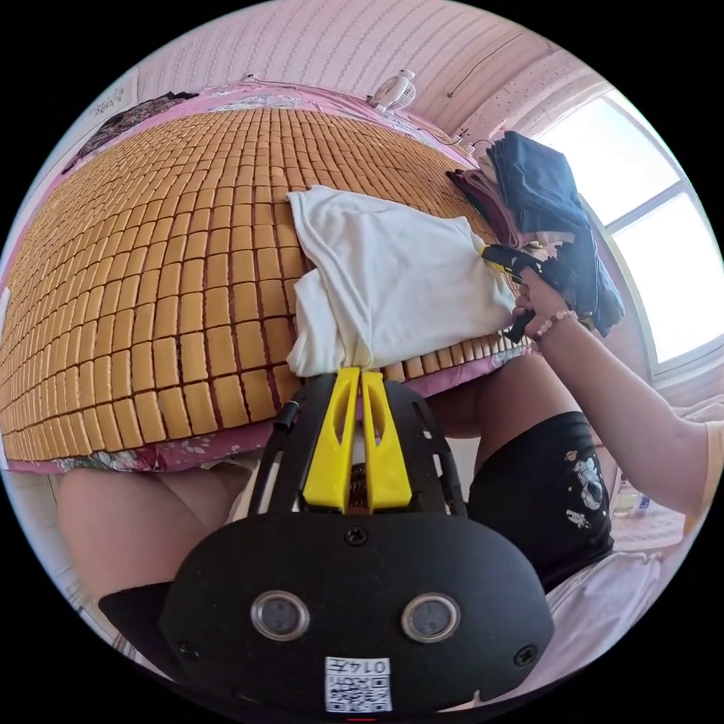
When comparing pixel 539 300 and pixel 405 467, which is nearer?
pixel 405 467

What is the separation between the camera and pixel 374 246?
20.0 centimetres

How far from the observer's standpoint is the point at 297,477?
0.209ft

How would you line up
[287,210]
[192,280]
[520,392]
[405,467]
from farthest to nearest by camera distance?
[520,392] → [287,210] → [192,280] → [405,467]

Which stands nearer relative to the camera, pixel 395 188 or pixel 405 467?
pixel 405 467

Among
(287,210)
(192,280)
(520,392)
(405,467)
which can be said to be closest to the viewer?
(405,467)

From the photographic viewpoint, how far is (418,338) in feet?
0.662

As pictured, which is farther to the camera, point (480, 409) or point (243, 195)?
point (480, 409)

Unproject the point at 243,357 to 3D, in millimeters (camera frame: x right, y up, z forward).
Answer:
(-94, 9, 146)

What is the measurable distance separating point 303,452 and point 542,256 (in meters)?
0.957

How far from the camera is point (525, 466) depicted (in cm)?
19.5

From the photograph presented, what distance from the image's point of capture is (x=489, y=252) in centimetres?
26.9

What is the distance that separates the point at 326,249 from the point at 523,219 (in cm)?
48.0

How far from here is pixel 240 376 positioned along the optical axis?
14.3 cm

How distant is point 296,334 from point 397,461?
13.3 centimetres

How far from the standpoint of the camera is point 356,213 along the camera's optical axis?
0.659 feet

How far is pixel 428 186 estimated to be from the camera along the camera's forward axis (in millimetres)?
347

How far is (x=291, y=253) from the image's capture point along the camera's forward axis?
0.596ft

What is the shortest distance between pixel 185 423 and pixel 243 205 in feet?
0.765

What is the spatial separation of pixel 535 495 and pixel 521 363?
0.217 meters

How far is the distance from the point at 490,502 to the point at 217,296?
1.186 feet

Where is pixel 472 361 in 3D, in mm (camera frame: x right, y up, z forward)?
(136, 10, 251)

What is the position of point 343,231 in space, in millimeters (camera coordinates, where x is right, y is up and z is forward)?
(-23, 142, 192)
